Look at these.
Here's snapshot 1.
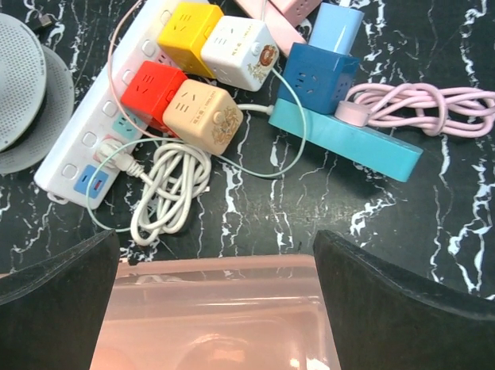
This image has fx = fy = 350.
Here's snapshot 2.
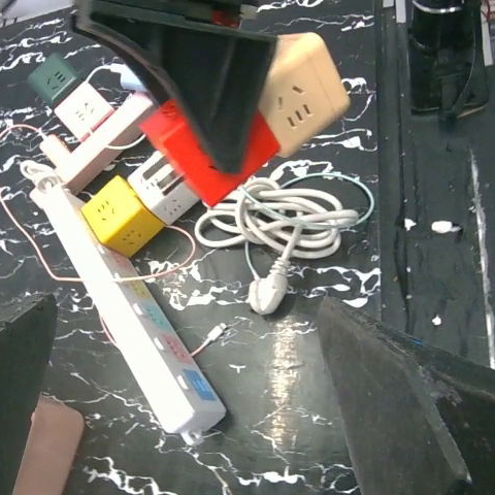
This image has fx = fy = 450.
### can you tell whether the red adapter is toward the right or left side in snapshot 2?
left

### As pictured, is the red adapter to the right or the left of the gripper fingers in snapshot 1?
left

